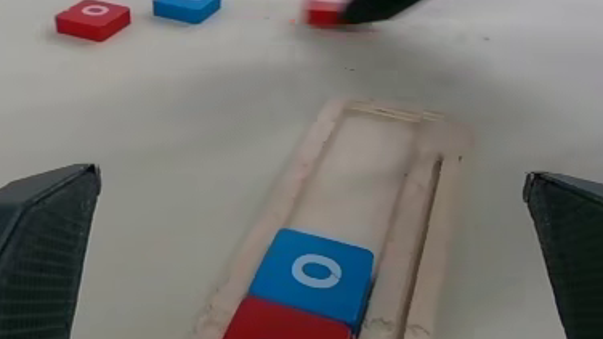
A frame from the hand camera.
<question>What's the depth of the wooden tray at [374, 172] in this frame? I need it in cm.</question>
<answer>Roughly 25.1 cm</answer>
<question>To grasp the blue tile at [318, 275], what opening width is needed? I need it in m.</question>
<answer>Roughly 0.032 m</answer>
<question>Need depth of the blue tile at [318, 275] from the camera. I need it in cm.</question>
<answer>Roughly 18.5 cm</answer>
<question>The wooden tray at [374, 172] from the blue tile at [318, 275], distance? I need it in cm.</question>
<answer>Roughly 7.6 cm</answer>
